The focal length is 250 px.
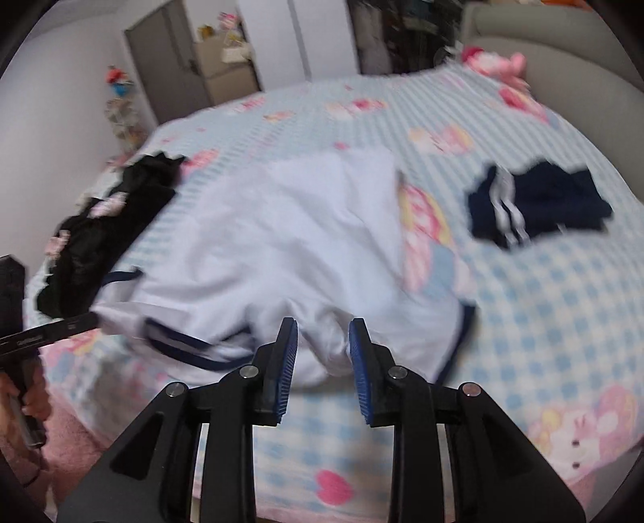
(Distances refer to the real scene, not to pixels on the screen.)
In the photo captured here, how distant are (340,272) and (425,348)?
12.7 cm

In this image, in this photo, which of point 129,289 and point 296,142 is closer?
point 129,289

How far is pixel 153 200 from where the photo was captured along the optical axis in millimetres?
453

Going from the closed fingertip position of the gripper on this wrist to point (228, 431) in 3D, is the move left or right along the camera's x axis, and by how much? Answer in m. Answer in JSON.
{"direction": "left", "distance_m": 0.025}

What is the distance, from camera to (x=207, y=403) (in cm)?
6.5

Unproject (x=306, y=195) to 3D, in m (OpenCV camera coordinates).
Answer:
(-0.022, -0.110, 0.392)

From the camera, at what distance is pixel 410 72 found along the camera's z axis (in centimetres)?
141.7

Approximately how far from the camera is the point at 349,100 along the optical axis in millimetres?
748

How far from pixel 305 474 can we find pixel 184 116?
3.130 metres

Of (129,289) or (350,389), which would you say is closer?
(350,389)

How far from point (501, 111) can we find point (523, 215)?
43.0 cm

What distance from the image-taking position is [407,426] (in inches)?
2.02

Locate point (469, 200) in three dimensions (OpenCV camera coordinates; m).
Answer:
(0.212, -0.089, 0.298)

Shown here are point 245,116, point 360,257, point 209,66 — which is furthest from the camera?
point 209,66

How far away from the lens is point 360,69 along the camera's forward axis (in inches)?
57.52

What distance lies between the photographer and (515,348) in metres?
0.169

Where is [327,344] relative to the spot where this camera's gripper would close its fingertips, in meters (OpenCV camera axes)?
(0.004, 0.020, 0.037)

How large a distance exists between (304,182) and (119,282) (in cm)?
36.6

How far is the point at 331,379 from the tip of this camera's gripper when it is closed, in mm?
92

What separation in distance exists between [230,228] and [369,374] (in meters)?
0.350

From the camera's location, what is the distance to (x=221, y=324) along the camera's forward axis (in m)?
0.253

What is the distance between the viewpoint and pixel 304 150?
0.523m

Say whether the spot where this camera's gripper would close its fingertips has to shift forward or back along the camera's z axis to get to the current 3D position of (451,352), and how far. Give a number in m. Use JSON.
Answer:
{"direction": "forward", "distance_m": 0.039}

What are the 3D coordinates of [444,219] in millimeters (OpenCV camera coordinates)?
(168, -58, 300)

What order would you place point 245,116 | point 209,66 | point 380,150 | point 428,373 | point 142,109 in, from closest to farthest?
point 428,373 → point 380,150 → point 245,116 → point 209,66 → point 142,109

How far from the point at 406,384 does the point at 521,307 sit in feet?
0.697

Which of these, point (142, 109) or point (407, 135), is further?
point (142, 109)
